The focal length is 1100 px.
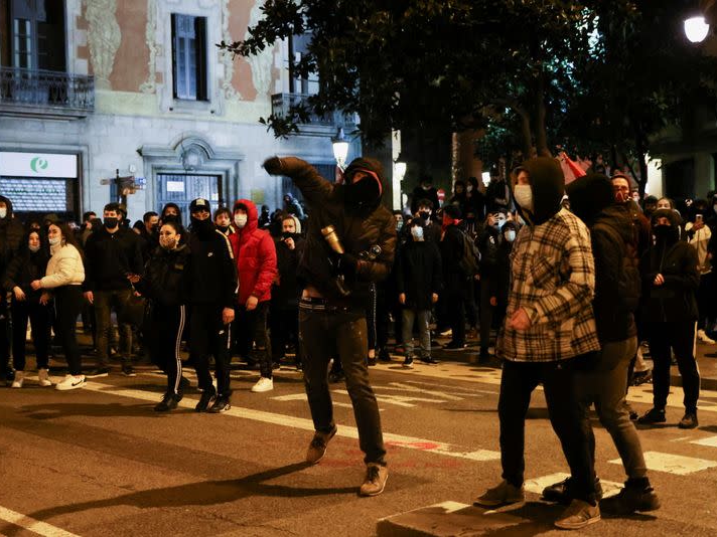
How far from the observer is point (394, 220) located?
6.85 metres

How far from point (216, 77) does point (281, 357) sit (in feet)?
56.3

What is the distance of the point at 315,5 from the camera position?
16.5 m

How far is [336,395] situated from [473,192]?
9904 millimetres

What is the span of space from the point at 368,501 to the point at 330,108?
11699 millimetres

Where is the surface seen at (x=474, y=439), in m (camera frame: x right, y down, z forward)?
(0.88, 1.30, 8.30)

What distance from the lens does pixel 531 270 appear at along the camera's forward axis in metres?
5.76

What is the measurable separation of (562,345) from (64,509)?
2970 millimetres

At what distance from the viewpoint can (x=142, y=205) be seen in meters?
28.4

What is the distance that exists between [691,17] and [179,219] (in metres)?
8.73

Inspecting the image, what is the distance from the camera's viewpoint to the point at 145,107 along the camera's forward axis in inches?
1118

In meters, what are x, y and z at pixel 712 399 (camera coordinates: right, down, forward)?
(3.50, 1.30, 10.83)

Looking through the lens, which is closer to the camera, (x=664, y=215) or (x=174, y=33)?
(x=664, y=215)

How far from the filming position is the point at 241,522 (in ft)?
19.5

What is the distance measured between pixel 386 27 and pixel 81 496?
9830 millimetres

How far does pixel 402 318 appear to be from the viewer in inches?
545

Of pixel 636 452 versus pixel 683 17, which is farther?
pixel 683 17

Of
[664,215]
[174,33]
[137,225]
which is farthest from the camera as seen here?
[174,33]

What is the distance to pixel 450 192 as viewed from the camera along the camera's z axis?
49.6m

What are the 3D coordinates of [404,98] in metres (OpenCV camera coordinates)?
(0.70, -2.59, 16.65)

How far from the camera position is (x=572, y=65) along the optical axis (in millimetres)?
18571

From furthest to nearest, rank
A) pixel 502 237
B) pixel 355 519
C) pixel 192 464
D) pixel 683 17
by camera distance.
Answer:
pixel 683 17 → pixel 502 237 → pixel 192 464 → pixel 355 519

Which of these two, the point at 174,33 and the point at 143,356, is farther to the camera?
the point at 174,33
